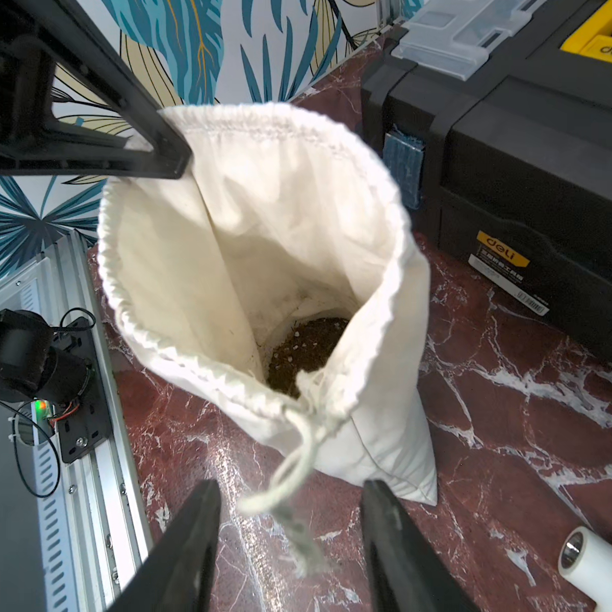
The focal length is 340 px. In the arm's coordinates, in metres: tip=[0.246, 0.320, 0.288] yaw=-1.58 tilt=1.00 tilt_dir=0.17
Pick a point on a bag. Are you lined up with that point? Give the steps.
Bag: at (251, 247)
Where the gripper would land if lowered vertically: (367, 506)
Gap right in the picture: about -0.032 m
Gap up in the picture: about 0.113 m
Picture right, in the arm's axes = (cos(yaw), sin(yaw)) = (cos(-1.58), sin(-1.58)) = (-0.009, -1.000)
Picture up, in the arm's axes = (-sin(yaw), cos(yaw)) = (1.000, -0.009)
Move = gap right * picture right + gap up * picture up = -0.032 * (-0.009, -1.000) + 0.113 * (1.000, -0.009) = (0.113, 0.031) m
New position = tip + move = (0.246, 0.320) + (0.113, 0.031) = (0.359, 0.351) m
Length of the move = sqrt(0.113^2 + 0.031^2) = 0.117 m
Lined up (within 0.02 m)? 0.117 >= 0.02, so no
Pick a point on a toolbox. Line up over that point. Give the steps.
Toolbox: at (577, 134)
Where the gripper would land if lowered vertically: (367, 506)
Gap right in the picture: about 0.169 m
Gap up in the picture: about 0.196 m
Picture right, in the arm's axes = (cos(yaw), sin(yaw)) = (cos(-1.58), sin(-1.58)) = (-0.009, -1.000)
Picture up, in the arm's axes = (-sin(yaw), cos(yaw)) = (1.000, -0.009)
Move = gap right * picture right + gap up * picture up = 0.169 * (-0.009, -1.000) + 0.196 * (1.000, -0.009) = (0.194, -0.171) m
New position = tip + move = (0.246, 0.320) + (0.194, -0.171) = (0.440, 0.149) m
Length of the move = sqrt(0.194^2 + (-0.171)^2) = 0.259 m
Lined up to begin with (within 0.02 m)? 0.259 >= 0.02, so no
